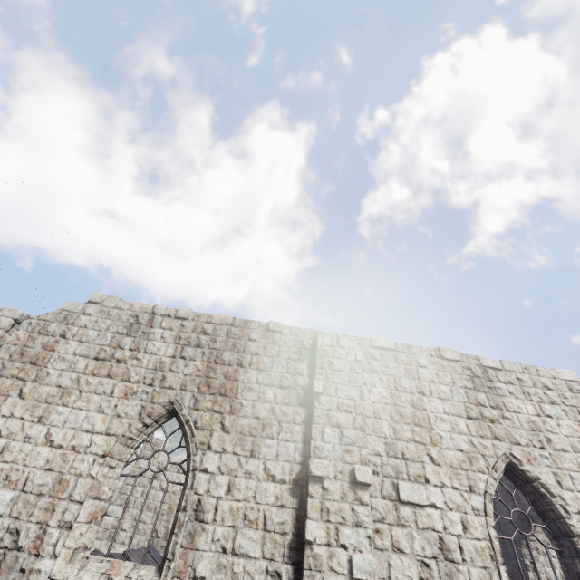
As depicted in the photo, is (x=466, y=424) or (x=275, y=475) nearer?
(x=275, y=475)

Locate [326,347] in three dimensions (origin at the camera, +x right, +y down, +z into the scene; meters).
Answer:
(1.05, 1.64, 8.27)

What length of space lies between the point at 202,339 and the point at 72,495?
4.17 m

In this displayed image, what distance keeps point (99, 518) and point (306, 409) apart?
486cm

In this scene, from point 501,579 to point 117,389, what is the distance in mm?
9116

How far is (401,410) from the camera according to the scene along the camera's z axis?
7539mm

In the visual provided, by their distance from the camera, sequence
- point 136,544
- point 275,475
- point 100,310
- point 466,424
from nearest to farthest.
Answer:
1. point 275,475
2. point 466,424
3. point 100,310
4. point 136,544

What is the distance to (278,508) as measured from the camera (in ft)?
19.7

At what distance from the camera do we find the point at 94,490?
6027 millimetres

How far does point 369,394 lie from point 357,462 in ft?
5.83

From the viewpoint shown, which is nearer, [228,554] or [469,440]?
[228,554]

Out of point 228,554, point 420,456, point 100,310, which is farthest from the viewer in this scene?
point 100,310

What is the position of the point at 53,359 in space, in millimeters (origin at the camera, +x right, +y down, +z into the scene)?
(-6234, 1824, 7629)

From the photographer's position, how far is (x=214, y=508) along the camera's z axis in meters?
5.95

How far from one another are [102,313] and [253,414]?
5500 mm

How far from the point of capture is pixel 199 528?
226 inches

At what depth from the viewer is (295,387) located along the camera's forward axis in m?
7.67

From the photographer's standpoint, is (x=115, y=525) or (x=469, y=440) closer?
(x=469, y=440)

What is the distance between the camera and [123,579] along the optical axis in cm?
526

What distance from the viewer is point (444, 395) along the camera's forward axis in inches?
312

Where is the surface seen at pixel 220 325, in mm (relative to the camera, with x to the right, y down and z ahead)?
(-2084, 1076, 8719)

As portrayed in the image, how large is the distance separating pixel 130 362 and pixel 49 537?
3.58 meters

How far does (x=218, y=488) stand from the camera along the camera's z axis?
617cm
